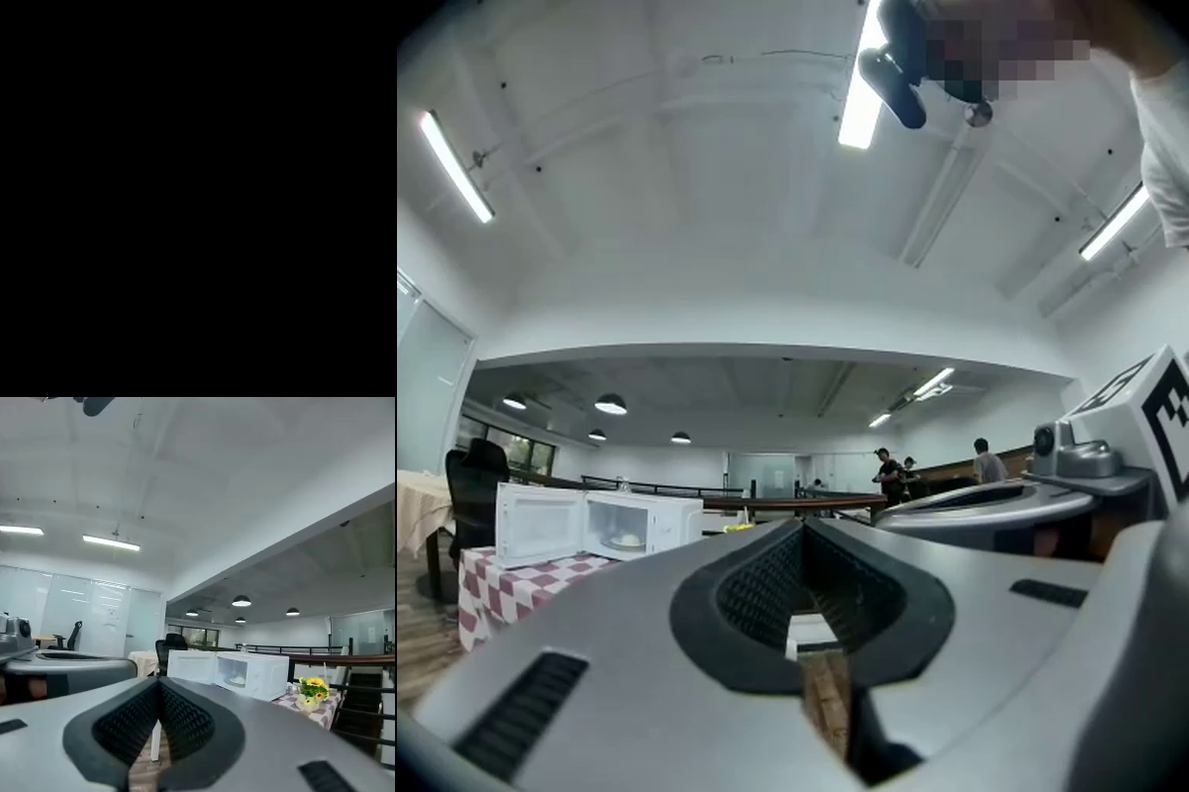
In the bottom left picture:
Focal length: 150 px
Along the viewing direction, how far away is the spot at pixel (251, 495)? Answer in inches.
About 77.2 inches from the camera.

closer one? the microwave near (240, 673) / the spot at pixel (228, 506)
Closer: the microwave near (240, 673)

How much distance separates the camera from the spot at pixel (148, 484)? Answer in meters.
About 2.361 meters.

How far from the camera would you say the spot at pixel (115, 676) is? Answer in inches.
Around 3.7 inches.

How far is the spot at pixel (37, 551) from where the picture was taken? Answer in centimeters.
Roughly 249.5 centimeters.

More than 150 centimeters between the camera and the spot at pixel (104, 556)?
Yes.

